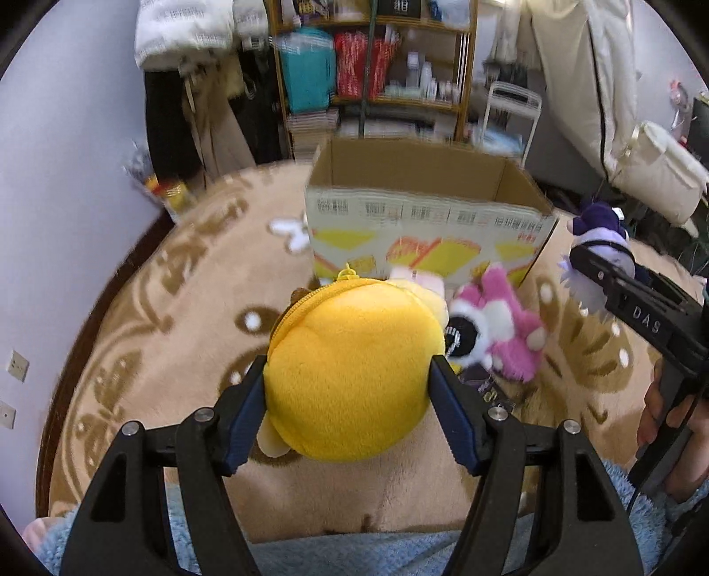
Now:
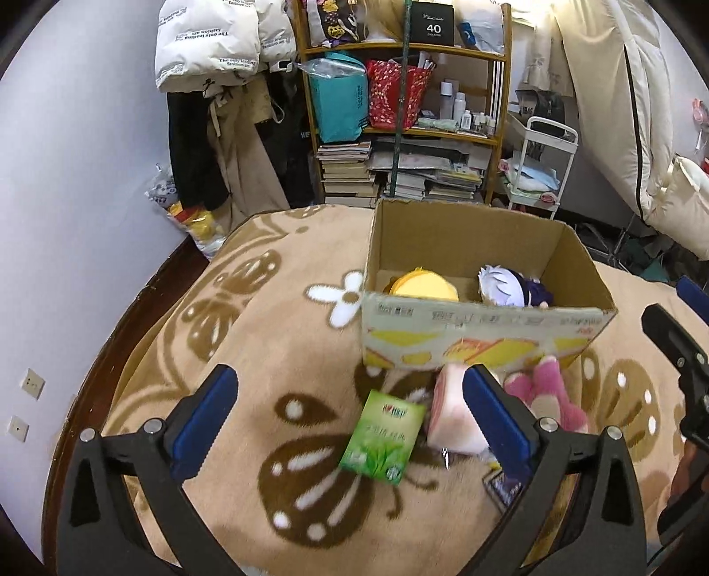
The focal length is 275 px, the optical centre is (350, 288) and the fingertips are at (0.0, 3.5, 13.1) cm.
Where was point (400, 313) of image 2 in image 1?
[337, 209]
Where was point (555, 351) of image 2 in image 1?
[500, 259]
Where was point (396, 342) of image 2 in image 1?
[339, 245]
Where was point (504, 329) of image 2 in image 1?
[439, 227]
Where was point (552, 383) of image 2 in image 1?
[500, 287]
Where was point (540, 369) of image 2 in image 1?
[487, 276]
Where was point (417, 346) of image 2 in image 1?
[360, 249]
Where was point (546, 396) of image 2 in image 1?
[496, 301]
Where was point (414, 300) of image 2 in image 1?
[348, 192]
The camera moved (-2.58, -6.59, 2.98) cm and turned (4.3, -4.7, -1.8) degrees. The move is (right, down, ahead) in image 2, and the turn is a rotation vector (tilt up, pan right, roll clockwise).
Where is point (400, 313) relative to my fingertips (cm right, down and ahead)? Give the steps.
Same point in image 1: (337, 209)
Lens distortion: small
Corrected for the turn = (337, 209) rotated by (-4.3, 4.7, 1.8) degrees = (362, 231)
Parallax in y = 231 - 313 = -82 px
Pixels from centre = 231 - 288 = -57 px
Depth = (focal length · move down - pixels from centre · move ahead) / parallax = (275 · (-6.59) - (-57) · 2.98) / (-82) = (-1812.25 - (-169.86)) / (-82) = -1642.39 / (-82) = 20.0 cm
Right of the camera = (x - centre x) · depth / focal length = (400 - 350) · 20.0 / 275 = 3.6 cm
Down from the camera = (y - centre y) · depth / focal length = (313 - 288) · 20.0 / 275 = 1.8 cm
From the fingertips = (right, down, depth) - fingertips = (3.6, 1.8, 20.0) - (0.0, 3.5, 13.1) = (3.6, -1.7, 6.9) cm
Would closing now pinch that exact spot? no
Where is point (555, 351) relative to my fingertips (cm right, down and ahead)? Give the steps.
Same point in image 1: (500, 259)
Lens distortion: too large to triangulate
Depth ≈ 20.9 cm
Right of the camera ≈ 20.2 cm
Down from the camera ≈ 6.2 cm
From the fingertips = (right, down, depth) - fingertips = (20.2, 6.2, 20.9) - (0.0, 3.5, 13.1) = (20.2, 2.7, 7.8) cm
Would closing now pinch that exact spot? no
